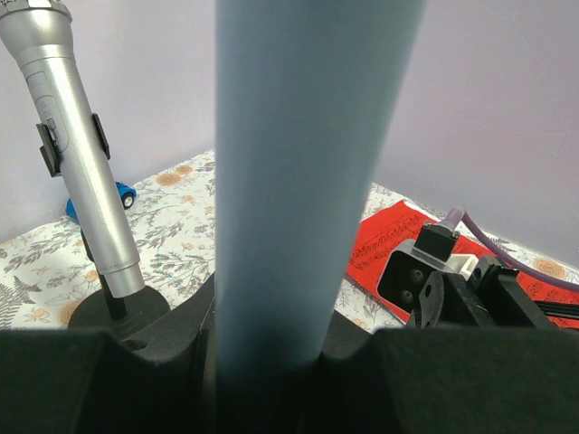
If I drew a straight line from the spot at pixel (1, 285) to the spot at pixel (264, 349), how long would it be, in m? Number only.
0.513
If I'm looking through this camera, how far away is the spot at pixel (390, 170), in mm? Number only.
746
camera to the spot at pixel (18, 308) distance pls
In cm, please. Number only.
41.8
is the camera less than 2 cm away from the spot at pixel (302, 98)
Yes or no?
No.
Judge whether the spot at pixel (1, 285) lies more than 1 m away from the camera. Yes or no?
No.
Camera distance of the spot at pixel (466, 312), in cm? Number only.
18.9
